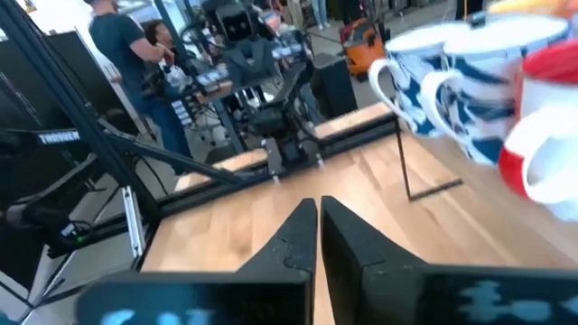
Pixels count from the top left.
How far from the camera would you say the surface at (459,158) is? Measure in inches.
Approx. 11.5 in.
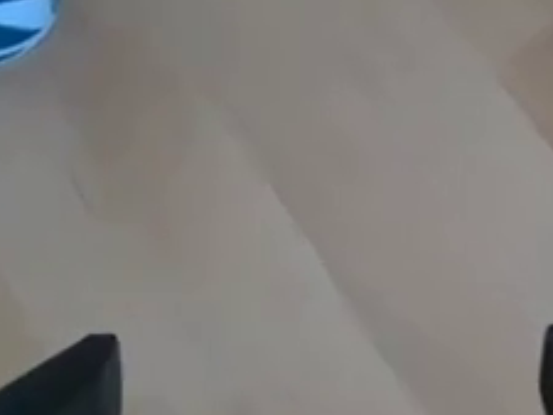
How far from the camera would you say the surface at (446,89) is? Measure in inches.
Approx. 11.6 in.
